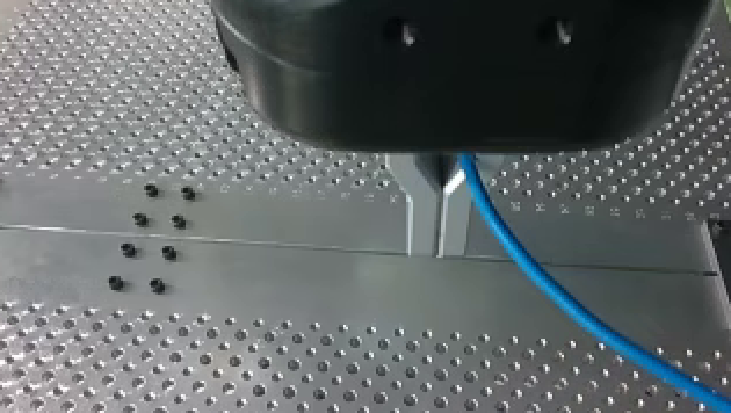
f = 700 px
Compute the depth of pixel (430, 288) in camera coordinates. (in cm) It's about 51.8cm away.
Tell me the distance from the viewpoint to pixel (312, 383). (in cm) Pixel (312, 383) sits about 47.0cm away.
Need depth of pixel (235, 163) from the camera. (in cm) About 60.1cm from the camera.
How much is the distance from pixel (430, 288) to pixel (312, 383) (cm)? Estimated: 11.2cm.
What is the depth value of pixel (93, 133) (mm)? Roughly 625mm from the viewpoint.
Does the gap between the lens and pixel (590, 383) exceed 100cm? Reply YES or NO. NO
